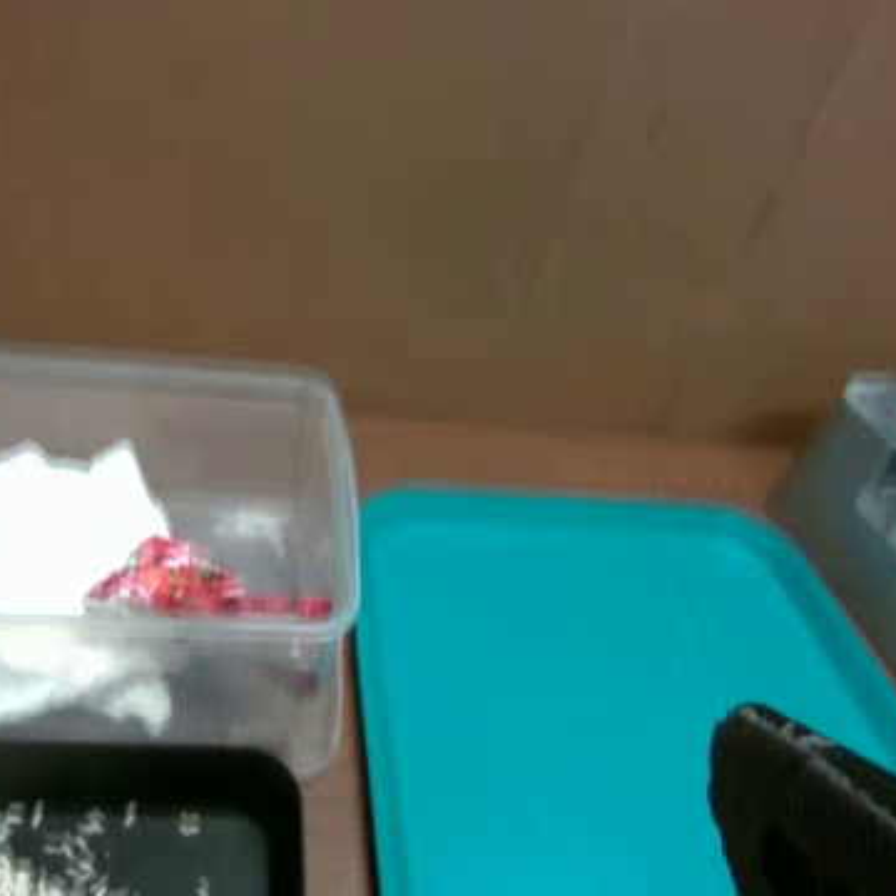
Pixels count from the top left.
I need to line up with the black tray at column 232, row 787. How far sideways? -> 4.2 centimetres to the left.
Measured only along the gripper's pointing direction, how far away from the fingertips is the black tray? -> 18.1 centimetres.
